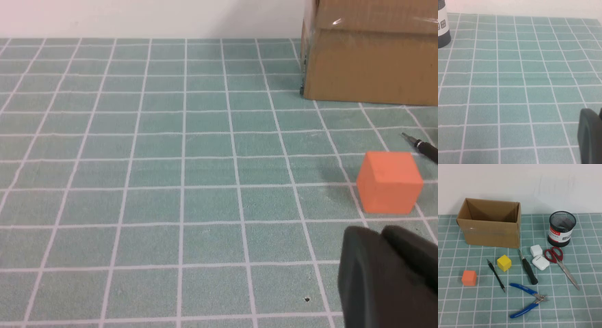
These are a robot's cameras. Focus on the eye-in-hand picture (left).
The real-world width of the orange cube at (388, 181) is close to 5.5cm.
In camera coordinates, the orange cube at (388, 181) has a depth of 31.8cm.
